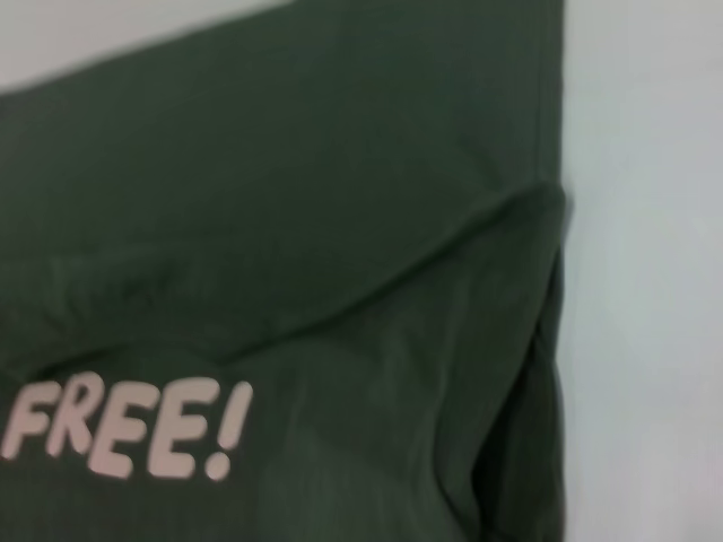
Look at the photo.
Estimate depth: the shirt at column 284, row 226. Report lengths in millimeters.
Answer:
410 mm, roughly.
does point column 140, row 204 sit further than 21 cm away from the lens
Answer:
yes
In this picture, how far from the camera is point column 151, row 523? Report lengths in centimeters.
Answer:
Estimated at 35.5 cm.
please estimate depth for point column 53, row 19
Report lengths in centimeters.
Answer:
I'd estimate 67.4 cm.
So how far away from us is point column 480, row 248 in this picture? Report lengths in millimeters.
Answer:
Estimated at 345 mm.
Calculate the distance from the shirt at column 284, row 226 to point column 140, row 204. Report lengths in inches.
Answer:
My estimate is 5.1 in.
